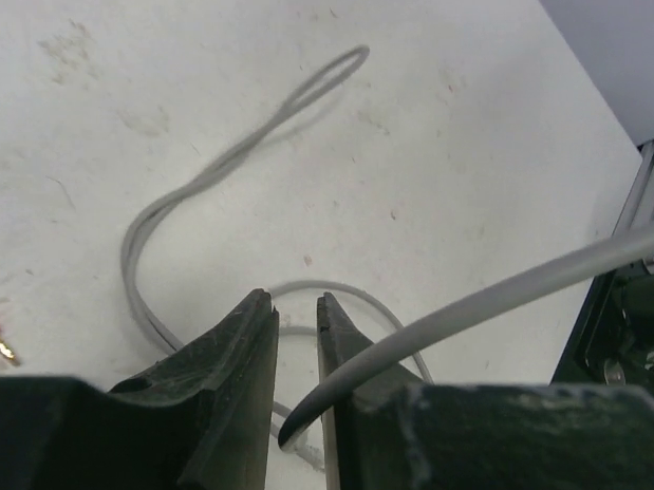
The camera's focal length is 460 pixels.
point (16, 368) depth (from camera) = 6.7 in
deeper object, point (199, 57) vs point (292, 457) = point (199, 57)
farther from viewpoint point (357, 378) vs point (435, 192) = point (435, 192)
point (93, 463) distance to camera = 1.4 in
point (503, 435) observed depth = 1.2 in
